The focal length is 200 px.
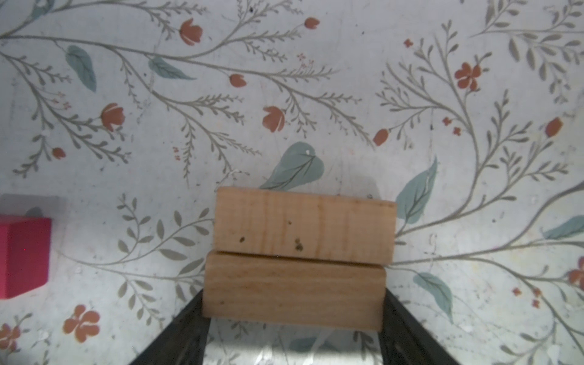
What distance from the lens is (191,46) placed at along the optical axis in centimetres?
9.9

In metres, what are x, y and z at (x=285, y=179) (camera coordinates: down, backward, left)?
(-0.002, -0.099, 0.003)

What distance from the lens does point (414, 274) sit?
99mm

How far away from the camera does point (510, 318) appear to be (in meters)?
0.100

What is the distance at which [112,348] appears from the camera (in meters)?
0.098

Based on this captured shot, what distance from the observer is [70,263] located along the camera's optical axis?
0.098 meters

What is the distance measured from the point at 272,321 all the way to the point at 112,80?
0.128 metres

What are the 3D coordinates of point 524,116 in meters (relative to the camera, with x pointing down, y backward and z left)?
(-0.030, -0.100, -0.114)

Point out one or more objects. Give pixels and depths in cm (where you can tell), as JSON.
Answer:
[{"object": "tan bar", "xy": [294, 291], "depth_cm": 8.5}, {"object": "magenta cube", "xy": [23, 256]}]

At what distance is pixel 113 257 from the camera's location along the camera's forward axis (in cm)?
9.8

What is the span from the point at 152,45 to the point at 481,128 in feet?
0.539

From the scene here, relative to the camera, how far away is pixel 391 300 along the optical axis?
83 millimetres

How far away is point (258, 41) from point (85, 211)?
11.3 cm

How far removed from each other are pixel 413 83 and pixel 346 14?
0.149ft

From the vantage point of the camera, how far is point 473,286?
100 millimetres
